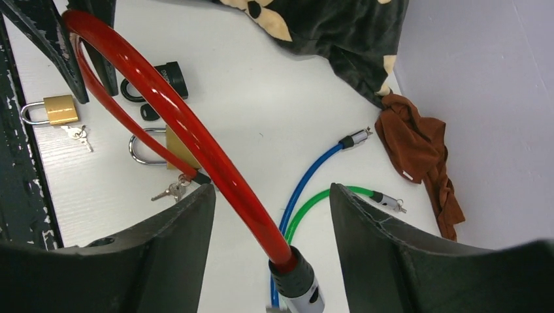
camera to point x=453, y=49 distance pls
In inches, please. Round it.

I'd estimate 23 inches.

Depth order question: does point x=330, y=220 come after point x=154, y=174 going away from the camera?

Yes

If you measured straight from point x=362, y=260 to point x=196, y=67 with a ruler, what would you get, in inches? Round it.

Roughly 17 inches.

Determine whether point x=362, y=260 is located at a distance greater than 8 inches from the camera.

No

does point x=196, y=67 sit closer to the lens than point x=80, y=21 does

No

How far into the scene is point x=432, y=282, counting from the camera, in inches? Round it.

Approximately 2 inches.

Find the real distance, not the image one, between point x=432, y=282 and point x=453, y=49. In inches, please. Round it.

It comes to 27 inches.

